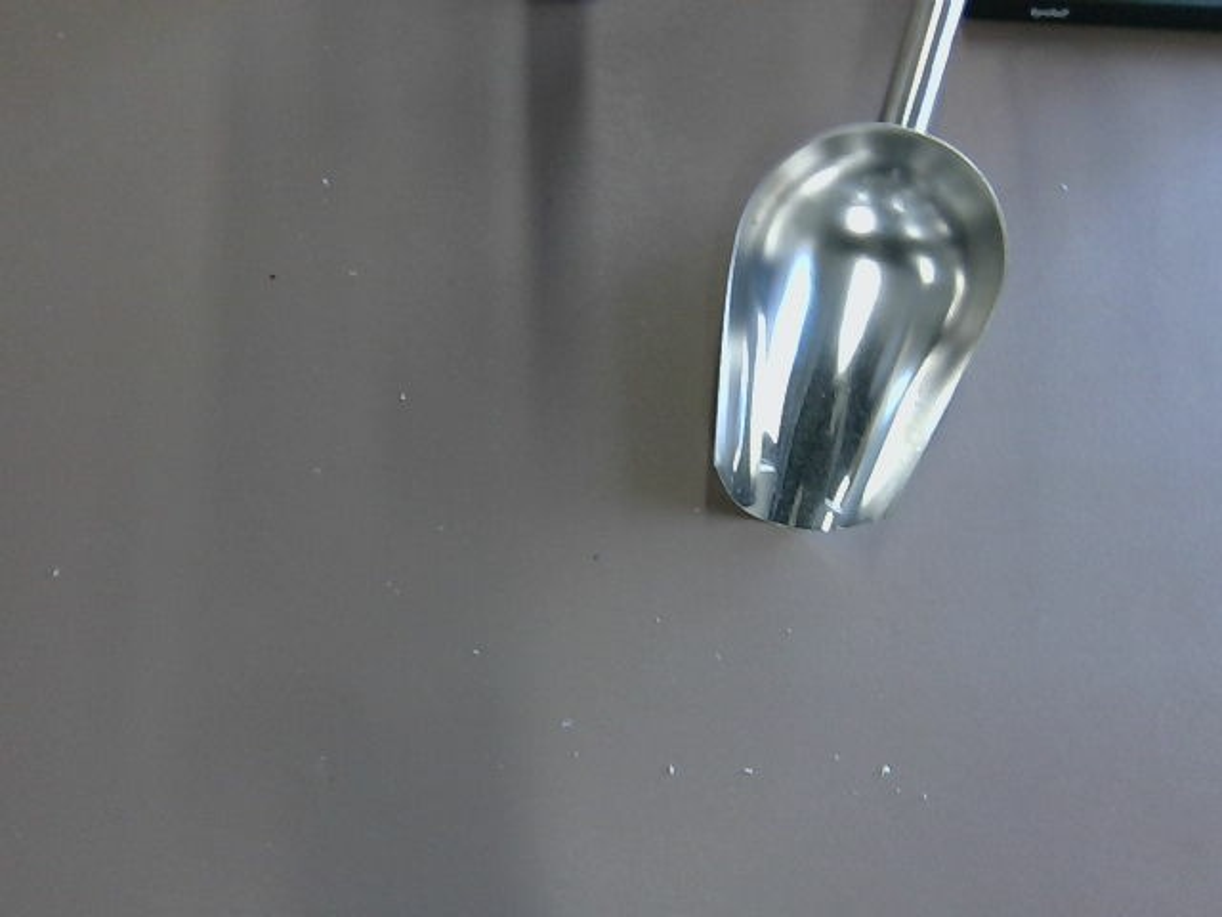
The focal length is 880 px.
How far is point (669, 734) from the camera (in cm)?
33.0
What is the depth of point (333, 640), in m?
0.329
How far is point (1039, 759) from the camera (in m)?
0.333
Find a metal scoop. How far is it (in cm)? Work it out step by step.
Position in the image: (867, 266)
Edge pixels: (827, 530), (901, 46)
Apparent size = sqrt((901 - 827)^2 + (530 - 46)^2) = 490 px
True size ≈ 18.2 cm
Depth = focal length * true size / apparent size = 880 * 18.2 / 490 = 32.7 cm
